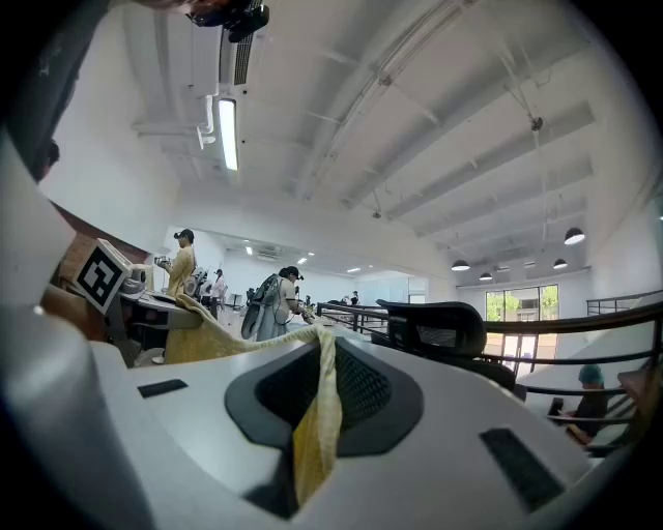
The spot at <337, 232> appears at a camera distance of 428 cm.
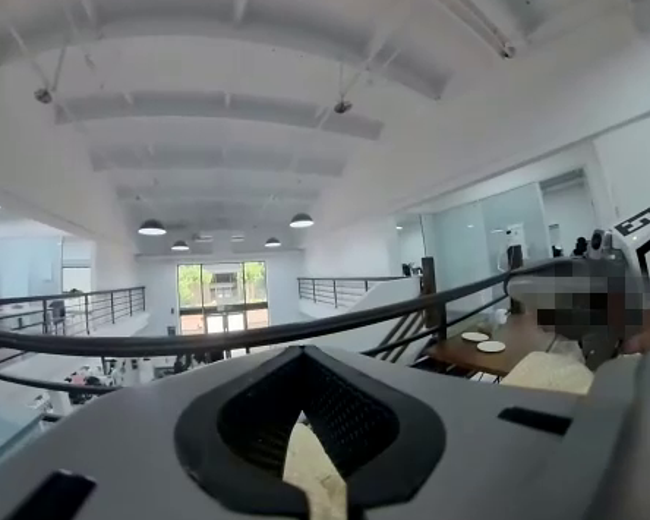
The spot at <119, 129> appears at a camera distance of 246 cm.
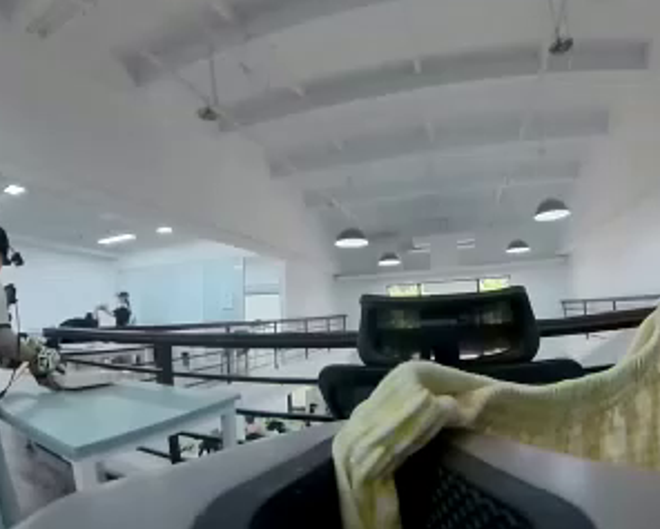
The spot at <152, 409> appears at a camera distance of 134 cm.
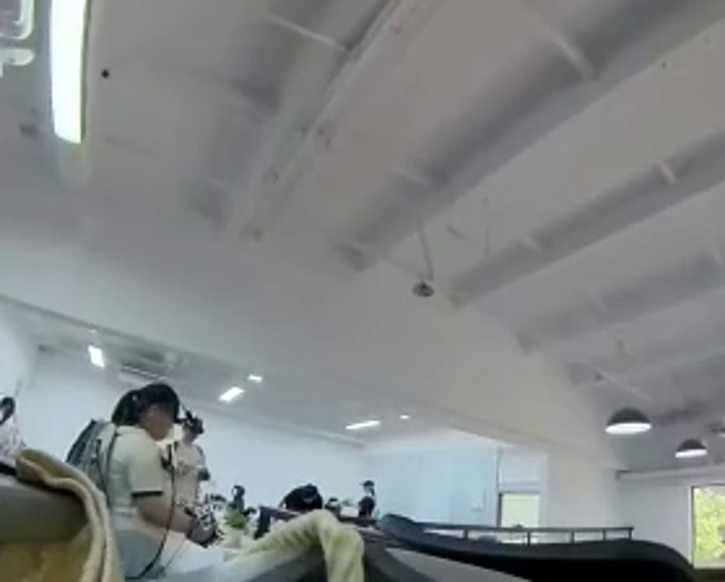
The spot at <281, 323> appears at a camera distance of 403 cm.
